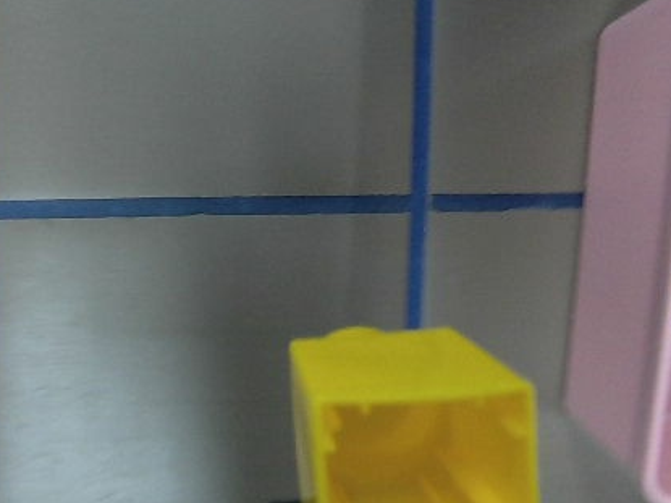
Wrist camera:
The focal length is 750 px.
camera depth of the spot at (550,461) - 44.6 centimetres
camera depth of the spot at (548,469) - 44.7 centimetres
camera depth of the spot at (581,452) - 44.9 centimetres
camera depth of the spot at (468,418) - 13.4 centimetres
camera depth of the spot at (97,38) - 37.9 centimetres
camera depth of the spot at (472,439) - 13.4 centimetres
